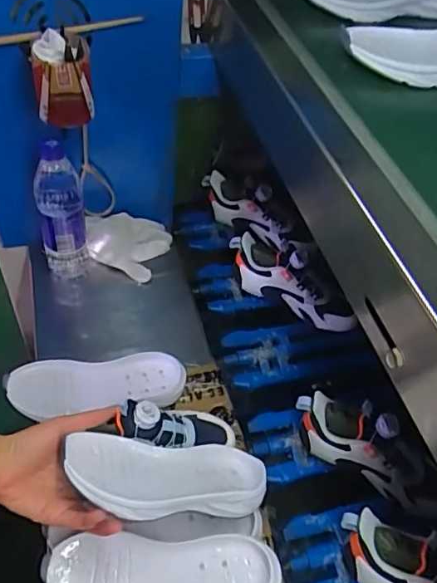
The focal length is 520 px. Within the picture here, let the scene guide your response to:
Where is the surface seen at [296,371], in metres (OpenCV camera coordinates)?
(0.117, 0.121, 0.783)

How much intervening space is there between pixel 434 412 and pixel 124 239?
0.503 metres

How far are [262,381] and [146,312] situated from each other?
0.203 m

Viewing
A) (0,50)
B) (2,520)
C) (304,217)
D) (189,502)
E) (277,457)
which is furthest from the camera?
(2,520)

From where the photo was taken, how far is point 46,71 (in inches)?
22.04

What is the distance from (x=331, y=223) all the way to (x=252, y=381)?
32.5cm

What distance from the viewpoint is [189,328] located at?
0.954m

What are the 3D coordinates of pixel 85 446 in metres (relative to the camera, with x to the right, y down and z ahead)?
(-0.135, 0.157, 0.528)

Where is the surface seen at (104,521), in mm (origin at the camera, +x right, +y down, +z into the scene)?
(-104, 209, 475)

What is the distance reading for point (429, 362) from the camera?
666 mm

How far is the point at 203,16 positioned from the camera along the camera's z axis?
0.670 metres

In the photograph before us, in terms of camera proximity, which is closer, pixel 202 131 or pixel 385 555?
pixel 385 555

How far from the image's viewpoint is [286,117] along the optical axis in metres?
0.798

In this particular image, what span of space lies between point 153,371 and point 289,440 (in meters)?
0.203

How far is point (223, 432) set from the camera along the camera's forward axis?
62.8 cm

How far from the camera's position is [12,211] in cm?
80.4

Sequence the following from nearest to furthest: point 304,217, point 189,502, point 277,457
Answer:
1. point 189,502
2. point 277,457
3. point 304,217

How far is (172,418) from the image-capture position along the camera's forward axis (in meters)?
0.605

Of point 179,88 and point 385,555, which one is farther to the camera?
point 179,88

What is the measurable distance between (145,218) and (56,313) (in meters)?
0.212

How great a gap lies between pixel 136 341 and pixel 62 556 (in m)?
0.328

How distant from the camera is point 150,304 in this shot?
2.634 feet

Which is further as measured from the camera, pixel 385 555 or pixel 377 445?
pixel 377 445
